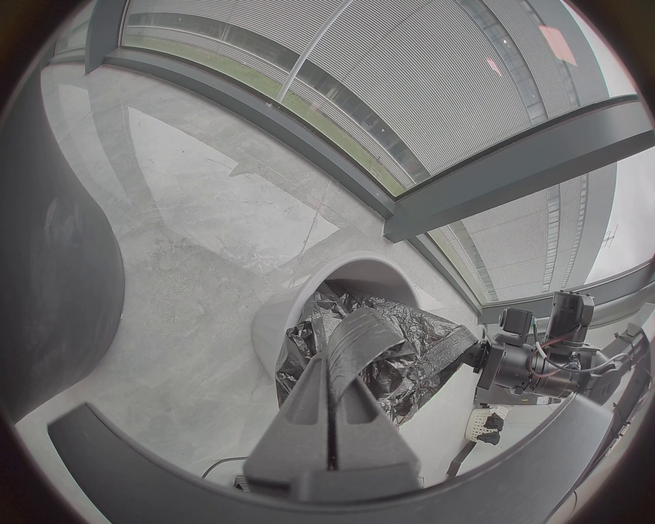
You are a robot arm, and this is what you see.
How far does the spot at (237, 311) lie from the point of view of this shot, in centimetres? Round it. about 31 cm
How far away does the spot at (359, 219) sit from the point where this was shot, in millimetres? about 577 mm
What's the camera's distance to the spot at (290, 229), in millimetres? about 423 mm
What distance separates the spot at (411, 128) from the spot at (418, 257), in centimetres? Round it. about 54 cm
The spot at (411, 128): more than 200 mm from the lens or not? yes
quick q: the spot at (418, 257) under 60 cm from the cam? no
